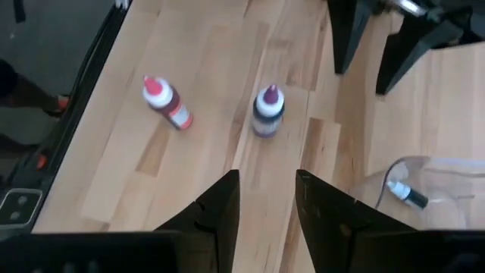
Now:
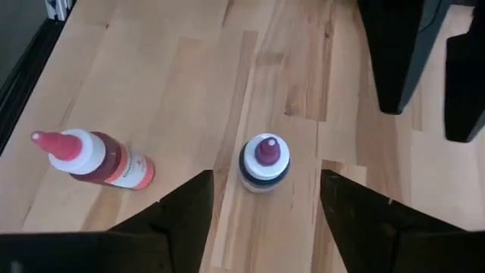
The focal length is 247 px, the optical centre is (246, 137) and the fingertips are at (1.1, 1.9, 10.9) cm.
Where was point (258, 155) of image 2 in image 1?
[266, 98]
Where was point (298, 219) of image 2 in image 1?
[290, 156]
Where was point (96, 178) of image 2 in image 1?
[165, 110]
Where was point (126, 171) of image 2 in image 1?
[179, 112]
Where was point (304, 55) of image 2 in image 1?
[303, 42]
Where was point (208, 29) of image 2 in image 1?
[232, 19]
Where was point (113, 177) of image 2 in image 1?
[173, 112]
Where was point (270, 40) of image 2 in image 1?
[279, 30]
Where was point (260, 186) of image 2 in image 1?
[266, 123]
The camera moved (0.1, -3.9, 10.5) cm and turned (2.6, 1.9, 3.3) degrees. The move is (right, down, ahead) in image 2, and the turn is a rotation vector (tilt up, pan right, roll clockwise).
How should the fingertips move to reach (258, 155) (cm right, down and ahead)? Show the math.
Same point in image 1: (266, 98)
Lens distortion: small
With the camera's turn undone = (266, 98) rotated by (-2.6, -1.9, -3.3) degrees = (256, 109)
Disparity in y = 109 - 155 = -46 px
Pixels from centre = 109 - 137 = -28 px
Depth = (focal length · move down - pixels from centre · move ahead) / disparity = (247 · (-3.9) - (-28) · 10.5) / (-46) = (-963.3 - (-294)) / (-46) = -669.3 / (-46) = 14.5 cm
Right of the camera = (x - centre x) · depth / focal length = (258 - 246) · 14.5 / 247 = 0.7 cm
Down from the camera = (y - centre y) · depth / focal length = (155 - 137) · 14.5 / 247 = 1.1 cm
Offset = (right, down, depth) - fingertips = (0.7, 1.1, 14.5) - (1.1, 1.9, 10.9) = (-0.4, -0.8, 3.6) cm
Between the fingers? no
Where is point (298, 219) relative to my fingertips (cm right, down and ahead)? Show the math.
Same point in image 1: (290, 156)
Lens distortion: small
With the camera's turn undone = (290, 156) rotated by (-2.6, -1.9, -3.3) degrees = (283, 165)
Disparity in y = 165 - 219 = -54 px
Pixels from centre = 165 - 137 = 28 px
Depth = (focal length · move down - pixels from centre · move ahead) / disparity = (247 · (-3.9) - 28 · 10.5) / (-54) = (-963.3 - 294) / (-54) = -1257.3 / (-54) = 23.3 cm
Right of the camera = (x - centre x) · depth / focal length = (298 - 246) · 23.3 / 247 = 4.9 cm
Down from the camera = (y - centre y) · depth / focal length = (219 - 137) · 23.3 / 247 = 7.7 cm
Offset = (right, down, depth) - fingertips = (4.9, 7.7, 23.3) - (1.1, 1.9, 10.9) = (3.8, 5.8, 12.4) cm
Between the fingers? no
